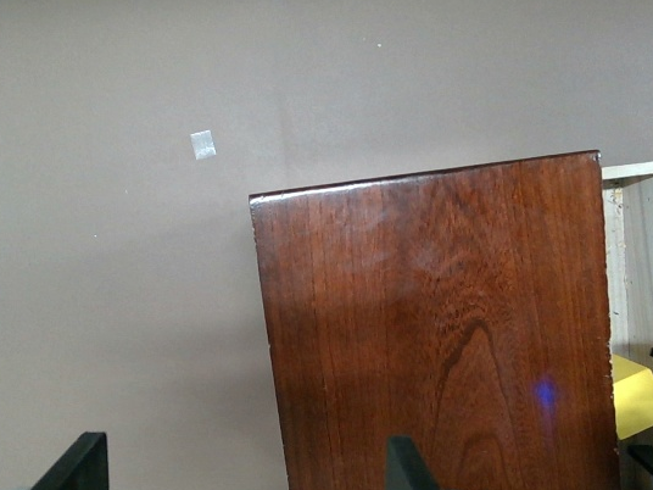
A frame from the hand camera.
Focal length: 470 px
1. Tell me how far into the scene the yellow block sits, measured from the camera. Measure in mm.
393mm.
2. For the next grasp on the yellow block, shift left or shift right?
Right.
